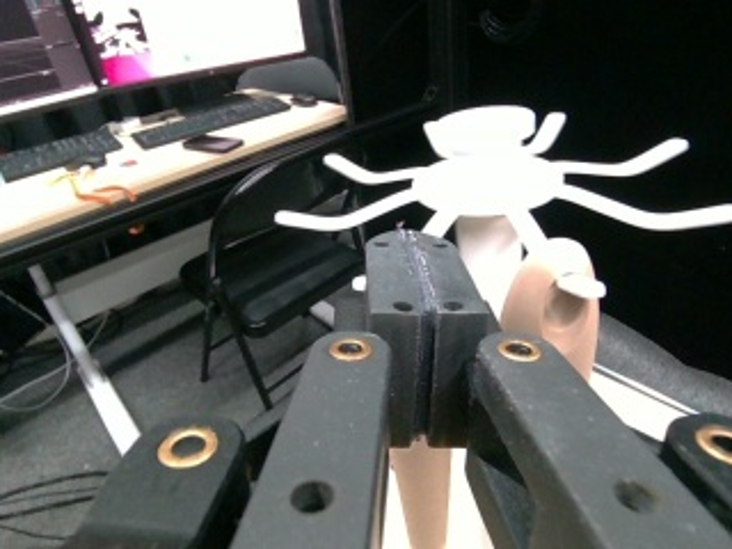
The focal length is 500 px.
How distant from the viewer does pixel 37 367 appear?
1.790m

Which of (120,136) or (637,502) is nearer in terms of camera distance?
(637,502)

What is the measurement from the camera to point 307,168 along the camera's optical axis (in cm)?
110.8

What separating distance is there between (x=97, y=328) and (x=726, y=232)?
1977 millimetres

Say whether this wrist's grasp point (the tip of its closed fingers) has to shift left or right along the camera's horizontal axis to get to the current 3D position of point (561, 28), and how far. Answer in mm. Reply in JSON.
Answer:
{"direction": "right", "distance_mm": 466}

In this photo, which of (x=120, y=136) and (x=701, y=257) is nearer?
(x=701, y=257)

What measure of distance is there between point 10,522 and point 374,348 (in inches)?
64.37

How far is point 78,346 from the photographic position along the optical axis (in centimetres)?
154.7

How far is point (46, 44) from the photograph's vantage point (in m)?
1.253

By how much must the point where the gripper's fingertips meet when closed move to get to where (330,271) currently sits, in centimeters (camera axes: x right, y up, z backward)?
(-10.5, 1.1, -122.5)

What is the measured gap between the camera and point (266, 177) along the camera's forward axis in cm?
100.3

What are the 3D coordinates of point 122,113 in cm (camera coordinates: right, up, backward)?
(-76.1, 50.5, -155.6)

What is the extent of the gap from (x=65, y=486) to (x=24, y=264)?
799 mm

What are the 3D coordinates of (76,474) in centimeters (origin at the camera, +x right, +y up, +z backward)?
(-80.5, -55.8, -138.3)

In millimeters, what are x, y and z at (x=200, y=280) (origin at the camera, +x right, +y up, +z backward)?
(-440, -15, -1328)

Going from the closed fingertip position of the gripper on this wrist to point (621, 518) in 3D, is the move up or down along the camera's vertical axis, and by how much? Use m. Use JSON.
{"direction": "down", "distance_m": 0.022}

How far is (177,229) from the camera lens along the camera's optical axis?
1.737 meters

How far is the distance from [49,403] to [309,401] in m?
1.918

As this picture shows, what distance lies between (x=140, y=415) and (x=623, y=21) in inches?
66.45

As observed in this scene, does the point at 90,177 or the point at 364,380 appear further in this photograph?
the point at 90,177

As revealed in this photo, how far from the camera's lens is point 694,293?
48.60 inches

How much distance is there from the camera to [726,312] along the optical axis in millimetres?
1195

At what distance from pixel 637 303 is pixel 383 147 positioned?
0.838 metres

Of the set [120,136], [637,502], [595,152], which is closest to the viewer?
[637,502]

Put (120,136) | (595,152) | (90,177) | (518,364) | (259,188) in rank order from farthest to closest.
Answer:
(120,136)
(595,152)
(90,177)
(259,188)
(518,364)

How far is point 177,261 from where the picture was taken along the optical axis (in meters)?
1.706

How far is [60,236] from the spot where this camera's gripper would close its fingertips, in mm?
969
